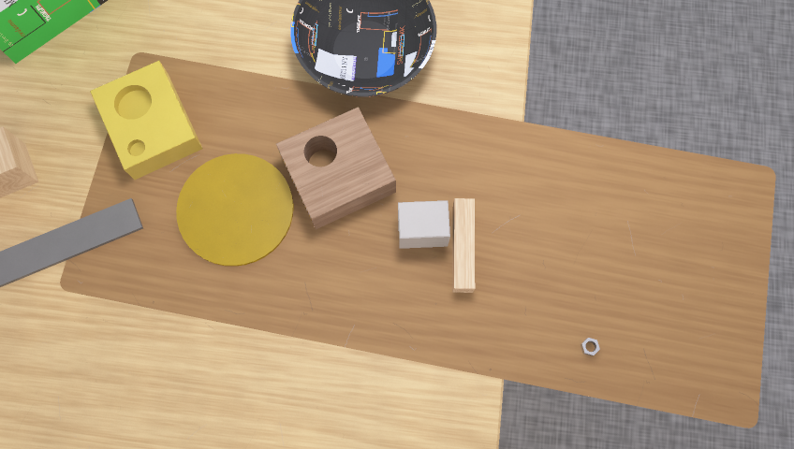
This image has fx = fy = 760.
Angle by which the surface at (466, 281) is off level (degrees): 0
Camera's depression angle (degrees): 75
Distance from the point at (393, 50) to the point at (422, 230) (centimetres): 18
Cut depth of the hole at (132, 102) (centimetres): 1
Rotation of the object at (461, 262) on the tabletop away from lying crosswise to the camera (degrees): 89
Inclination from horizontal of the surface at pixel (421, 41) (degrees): 50
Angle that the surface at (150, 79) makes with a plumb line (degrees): 90
